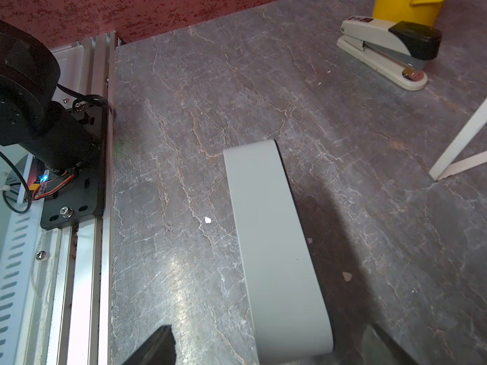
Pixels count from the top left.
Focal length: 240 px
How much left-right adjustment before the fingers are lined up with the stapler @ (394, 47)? 6.8 inches to the right
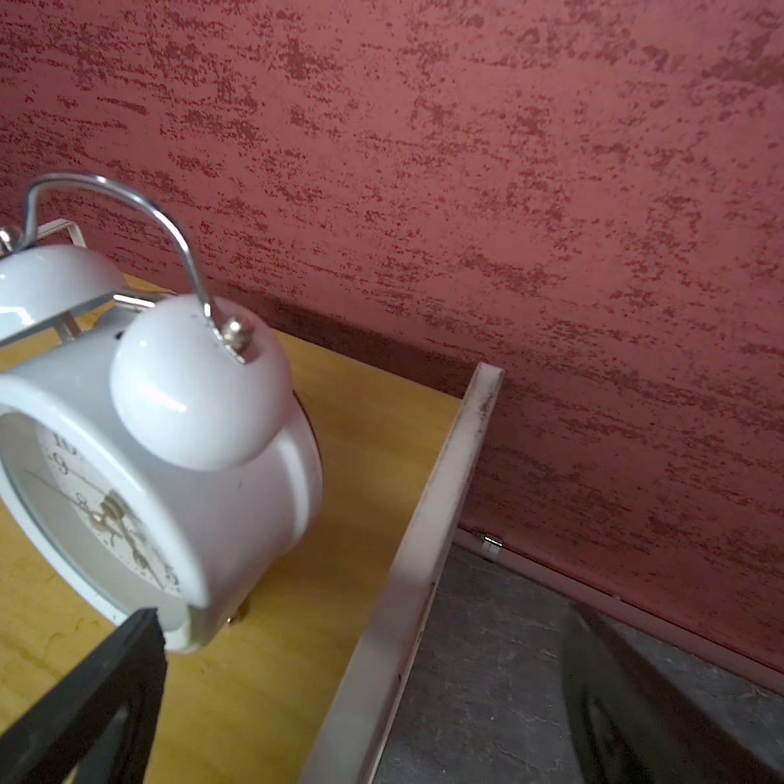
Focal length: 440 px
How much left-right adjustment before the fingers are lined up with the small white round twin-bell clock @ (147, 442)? 1.6 inches to the left
